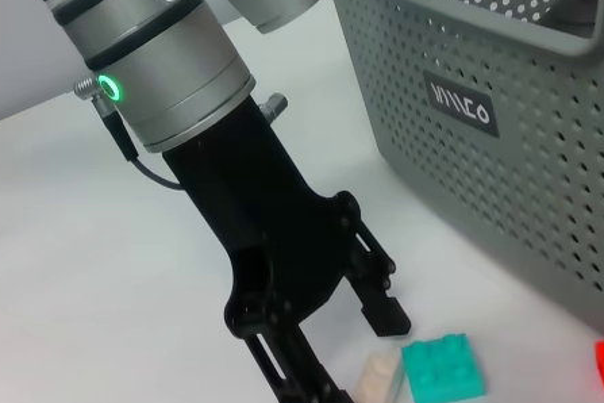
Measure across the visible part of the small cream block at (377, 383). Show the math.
True size ≈ 1.8 cm
Opposite edges: (360, 378), (398, 391)
Apparent size = √((398 - 360)² + (391 - 378)²) = 40 px
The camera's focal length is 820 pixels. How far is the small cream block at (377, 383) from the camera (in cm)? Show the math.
Depth = focal length · true size / apparent size = 820 · 1.8 / 40 = 36.9 cm
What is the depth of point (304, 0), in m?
0.363
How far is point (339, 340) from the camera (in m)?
0.429
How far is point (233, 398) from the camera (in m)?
0.419
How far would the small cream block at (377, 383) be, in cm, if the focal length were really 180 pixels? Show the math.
Depth = focal length · true size / apparent size = 180 · 1.8 / 40 = 8.1 cm
